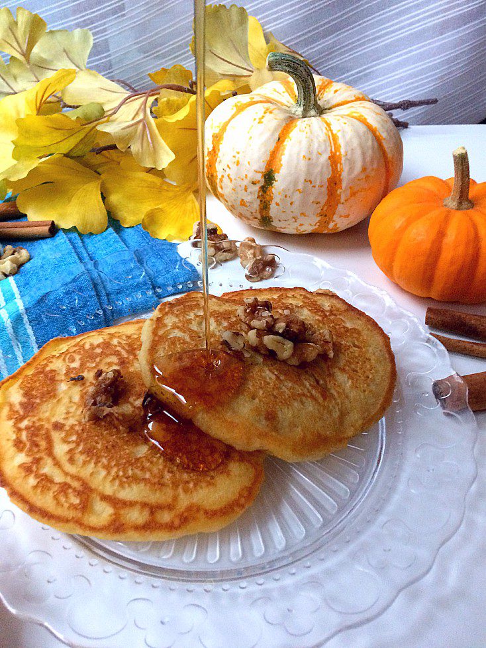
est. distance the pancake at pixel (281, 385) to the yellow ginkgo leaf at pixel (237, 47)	283 millimeters
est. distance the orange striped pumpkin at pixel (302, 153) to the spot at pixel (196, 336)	140 millimeters
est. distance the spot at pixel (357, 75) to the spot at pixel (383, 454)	417 millimeters
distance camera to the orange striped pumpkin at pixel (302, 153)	485 millimeters
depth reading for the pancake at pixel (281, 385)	390 millimeters
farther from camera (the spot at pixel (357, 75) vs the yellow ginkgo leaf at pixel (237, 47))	The spot at pixel (357, 75)
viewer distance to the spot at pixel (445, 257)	452 millimeters
